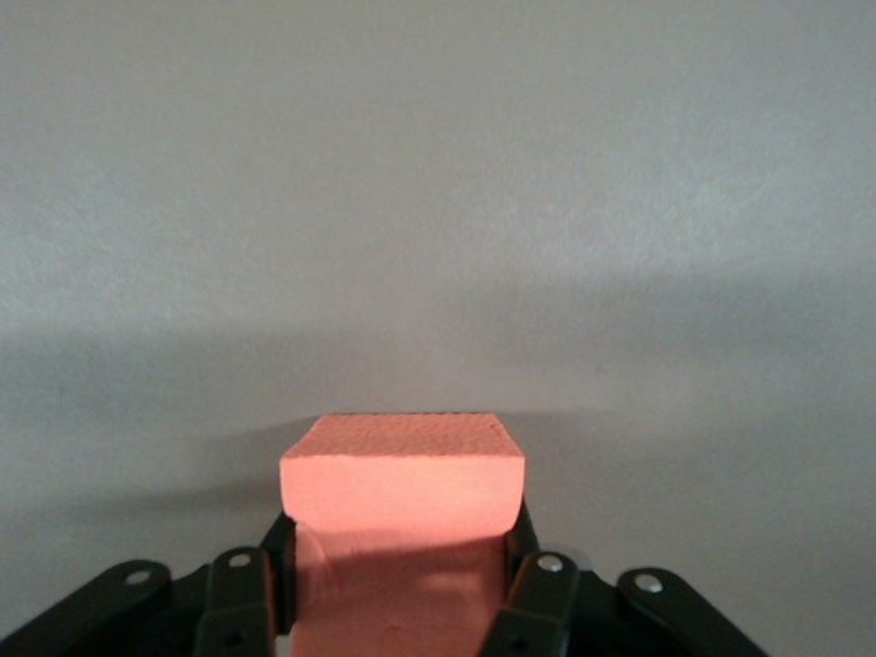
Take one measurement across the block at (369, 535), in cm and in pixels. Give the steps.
Physical size ≈ 5.1 cm
Opposite edges: (297, 535), (503, 535)
Size in the image = 503 − 297 = 206 px
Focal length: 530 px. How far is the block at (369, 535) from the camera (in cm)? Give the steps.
Depth = focal length × physical size ÷ size in the image = 530 × 5.1 ÷ 206 = 13.1 cm
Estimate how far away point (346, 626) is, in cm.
13.0
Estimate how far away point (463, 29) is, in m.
0.18
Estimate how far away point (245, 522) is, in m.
0.18
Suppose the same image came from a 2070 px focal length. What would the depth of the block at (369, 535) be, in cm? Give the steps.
Depth = focal length × physical size ÷ size in the image = 2070 × 5.1 ÷ 206 = 51.2 cm
